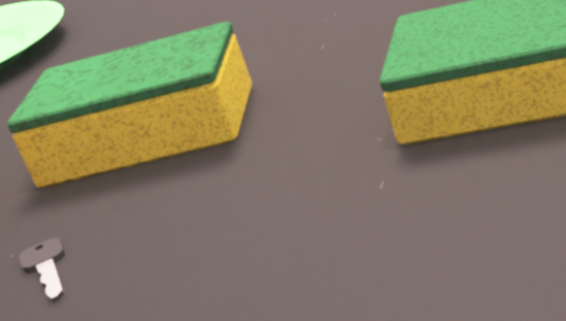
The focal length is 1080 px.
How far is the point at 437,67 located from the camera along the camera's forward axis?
44.2cm

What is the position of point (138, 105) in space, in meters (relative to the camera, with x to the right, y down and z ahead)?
(-0.068, -0.026, 0.515)

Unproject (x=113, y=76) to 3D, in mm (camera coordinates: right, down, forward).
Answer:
(-84, -41, 540)

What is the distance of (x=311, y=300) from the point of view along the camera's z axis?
14.89 inches

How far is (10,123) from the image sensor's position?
526mm

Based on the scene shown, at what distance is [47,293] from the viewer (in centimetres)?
43.8

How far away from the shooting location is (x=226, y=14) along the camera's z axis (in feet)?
2.312

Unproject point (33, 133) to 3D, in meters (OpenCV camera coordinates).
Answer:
(-0.120, -0.013, 0.527)

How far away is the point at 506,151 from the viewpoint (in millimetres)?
429

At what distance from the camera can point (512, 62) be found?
0.431 meters

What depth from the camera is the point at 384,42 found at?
57.6 cm

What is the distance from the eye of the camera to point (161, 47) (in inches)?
21.95
